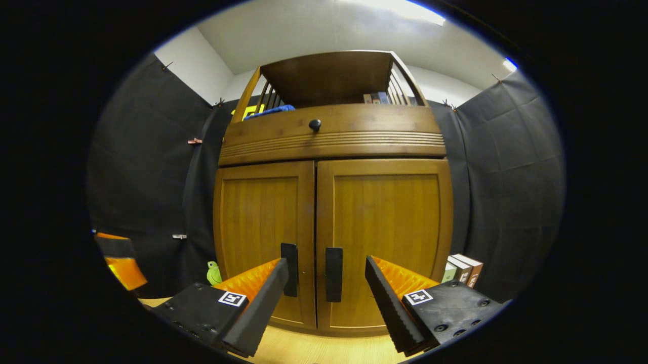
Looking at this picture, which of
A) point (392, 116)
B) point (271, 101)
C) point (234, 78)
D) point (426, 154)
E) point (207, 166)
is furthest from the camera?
point (234, 78)

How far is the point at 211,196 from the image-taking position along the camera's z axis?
2.574 feet

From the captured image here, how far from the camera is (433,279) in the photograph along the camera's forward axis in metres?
0.231

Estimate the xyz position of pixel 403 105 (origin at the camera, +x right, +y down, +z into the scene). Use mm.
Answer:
(186, -216, 311)

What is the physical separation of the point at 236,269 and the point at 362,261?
1.003 ft

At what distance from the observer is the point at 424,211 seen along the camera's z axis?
0.862 ft

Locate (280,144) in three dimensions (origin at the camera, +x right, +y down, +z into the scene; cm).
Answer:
(-9.8, -10.5, 34.1)

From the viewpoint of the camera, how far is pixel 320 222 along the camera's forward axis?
29.6cm

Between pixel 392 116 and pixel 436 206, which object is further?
pixel 392 116

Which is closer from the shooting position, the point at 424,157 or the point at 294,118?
the point at 424,157

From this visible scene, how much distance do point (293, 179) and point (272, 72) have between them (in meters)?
0.659

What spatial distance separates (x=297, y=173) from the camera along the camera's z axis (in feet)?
1.056

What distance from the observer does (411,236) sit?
0.261 meters

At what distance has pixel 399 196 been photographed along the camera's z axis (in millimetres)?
278

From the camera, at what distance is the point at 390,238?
26.9 cm

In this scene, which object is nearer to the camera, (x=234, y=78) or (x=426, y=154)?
(x=426, y=154)

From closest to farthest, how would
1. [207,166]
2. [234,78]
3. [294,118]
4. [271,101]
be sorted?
[294,118] < [271,101] < [207,166] < [234,78]

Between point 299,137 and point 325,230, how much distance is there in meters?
0.225

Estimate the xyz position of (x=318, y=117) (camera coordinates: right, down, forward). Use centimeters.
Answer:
(-1.4, -17.7, 34.1)

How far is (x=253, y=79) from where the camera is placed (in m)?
0.484

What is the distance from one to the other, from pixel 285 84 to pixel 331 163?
664 millimetres

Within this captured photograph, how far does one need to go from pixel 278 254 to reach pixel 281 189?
0.511 feet

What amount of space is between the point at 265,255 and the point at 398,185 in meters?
0.319
